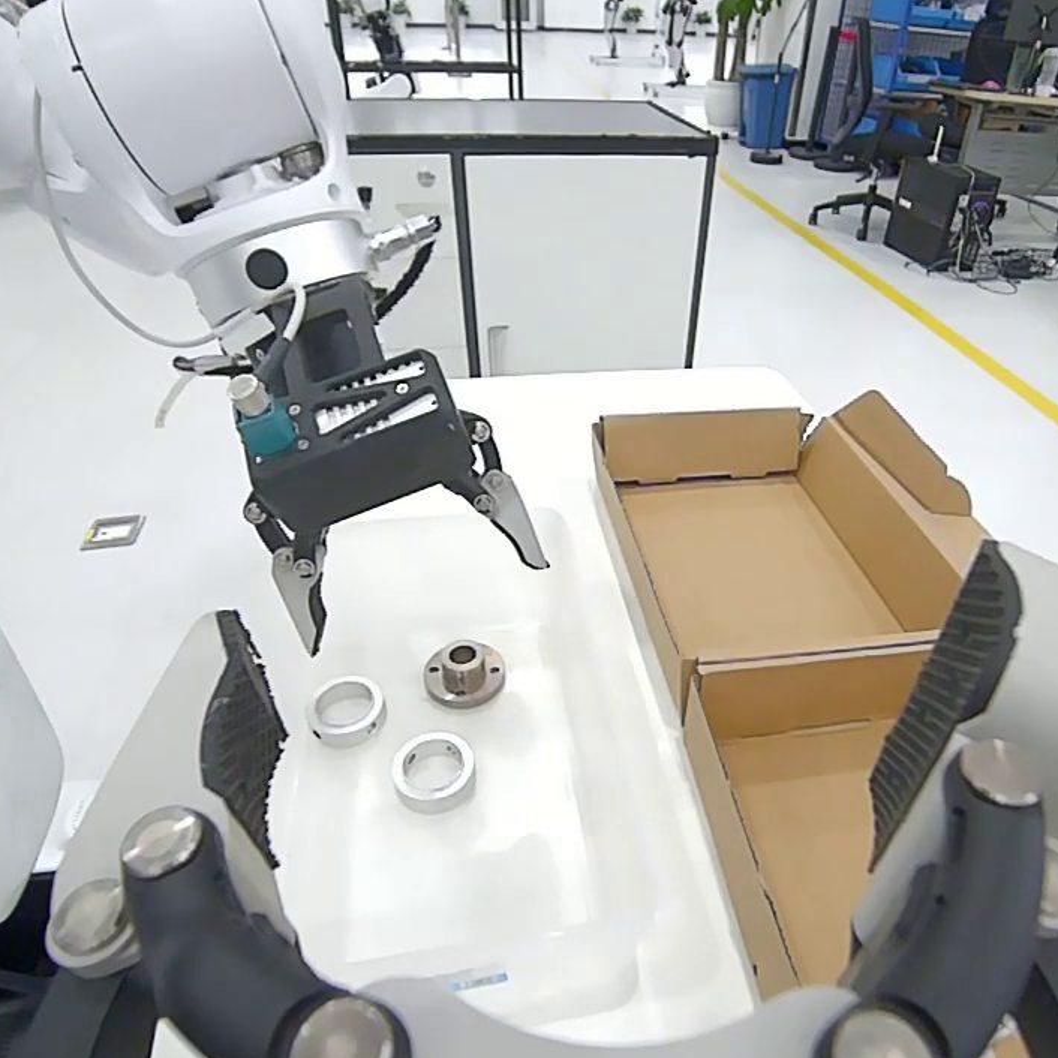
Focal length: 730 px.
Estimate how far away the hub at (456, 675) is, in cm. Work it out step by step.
Physical size: about 5.6 cm
Opposite edges: (424, 675), (505, 675)
Size in the image = 505 - 424 = 81 px
Distance = focal length * physical size / size in the image = 730 * 5.6 / 81 = 50.5 cm
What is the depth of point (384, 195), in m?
1.002
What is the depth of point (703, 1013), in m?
0.352
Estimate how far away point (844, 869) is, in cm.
41.2
